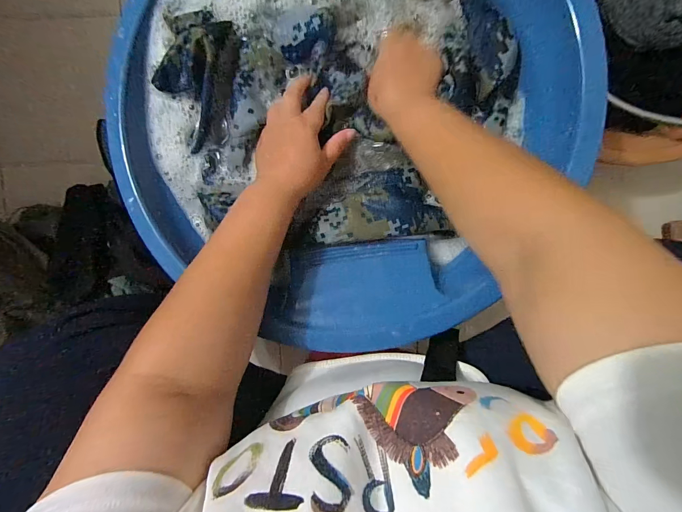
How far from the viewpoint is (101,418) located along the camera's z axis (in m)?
0.217

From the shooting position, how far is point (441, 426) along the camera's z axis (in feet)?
0.640

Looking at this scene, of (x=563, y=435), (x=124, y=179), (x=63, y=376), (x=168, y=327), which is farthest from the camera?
(x=63, y=376)

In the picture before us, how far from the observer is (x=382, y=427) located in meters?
0.219

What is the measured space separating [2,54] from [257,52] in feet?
1.623

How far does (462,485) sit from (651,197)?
0.917 meters

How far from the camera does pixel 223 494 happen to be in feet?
0.603

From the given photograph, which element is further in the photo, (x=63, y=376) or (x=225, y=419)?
(x=63, y=376)

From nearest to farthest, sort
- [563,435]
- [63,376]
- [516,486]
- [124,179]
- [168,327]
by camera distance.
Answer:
[516,486] → [563,435] → [168,327] → [124,179] → [63,376]

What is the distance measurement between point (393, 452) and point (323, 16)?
40.3 centimetres

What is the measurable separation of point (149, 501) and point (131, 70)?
0.403m

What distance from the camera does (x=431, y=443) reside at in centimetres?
19.1

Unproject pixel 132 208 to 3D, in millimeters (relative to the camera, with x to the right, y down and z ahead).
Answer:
(-228, -52, 353)

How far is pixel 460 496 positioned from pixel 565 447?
6.0 cm

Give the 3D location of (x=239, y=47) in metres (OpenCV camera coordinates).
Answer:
(-0.113, -0.231, 0.359)

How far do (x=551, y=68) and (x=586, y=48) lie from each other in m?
0.032

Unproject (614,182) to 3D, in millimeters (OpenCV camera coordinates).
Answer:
(636, -172, 811)

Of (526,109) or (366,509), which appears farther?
(526,109)

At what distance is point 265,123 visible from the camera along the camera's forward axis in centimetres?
36.7

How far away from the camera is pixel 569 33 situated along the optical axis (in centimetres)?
31.7

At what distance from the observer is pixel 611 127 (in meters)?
0.597

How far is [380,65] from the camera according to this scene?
0.362 m

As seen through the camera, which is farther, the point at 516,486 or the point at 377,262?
the point at 377,262
